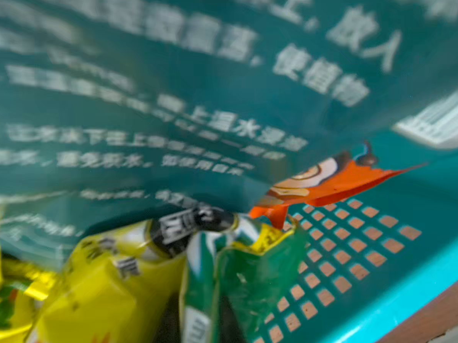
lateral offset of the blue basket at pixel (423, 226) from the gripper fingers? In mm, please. My estimate is 114 millimetres to the right.
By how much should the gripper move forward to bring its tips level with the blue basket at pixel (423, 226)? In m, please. The blue basket at pixel (423, 226) is 0.040 metres ahead.
